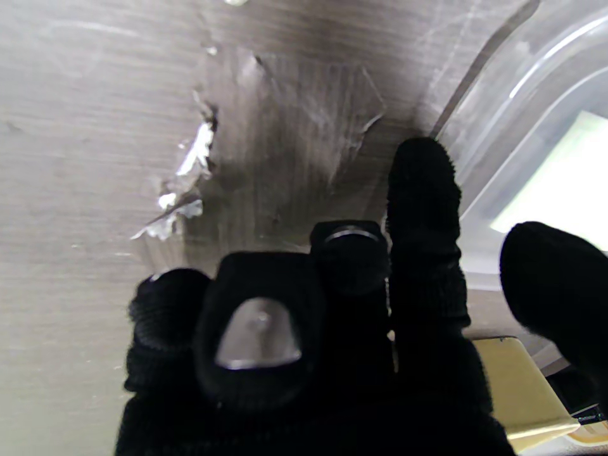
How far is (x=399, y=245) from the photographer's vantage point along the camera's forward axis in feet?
0.269

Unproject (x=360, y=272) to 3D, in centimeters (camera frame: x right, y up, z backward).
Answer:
(1.2, -0.9, -7.0)

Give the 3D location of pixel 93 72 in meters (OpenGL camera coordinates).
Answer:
(-0.043, 0.032, -0.073)

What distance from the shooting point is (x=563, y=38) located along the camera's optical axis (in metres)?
0.082

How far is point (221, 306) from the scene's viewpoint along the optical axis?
5.7 centimetres

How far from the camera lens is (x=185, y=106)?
81mm

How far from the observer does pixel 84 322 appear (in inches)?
5.45

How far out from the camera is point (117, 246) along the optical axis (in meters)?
0.110

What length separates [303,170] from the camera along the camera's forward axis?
100mm

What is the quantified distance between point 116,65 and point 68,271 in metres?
0.073

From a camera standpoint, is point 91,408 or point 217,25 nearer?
point 217,25

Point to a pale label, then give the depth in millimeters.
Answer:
(595,146), 111 millimeters

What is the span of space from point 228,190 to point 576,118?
0.357 ft

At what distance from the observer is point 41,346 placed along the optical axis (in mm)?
146

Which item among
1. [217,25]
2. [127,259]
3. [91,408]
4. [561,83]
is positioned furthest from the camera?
[91,408]

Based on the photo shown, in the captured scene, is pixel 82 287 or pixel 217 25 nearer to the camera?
pixel 217 25

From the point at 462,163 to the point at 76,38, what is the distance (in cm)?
10.4

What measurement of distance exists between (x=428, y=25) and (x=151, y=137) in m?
0.069
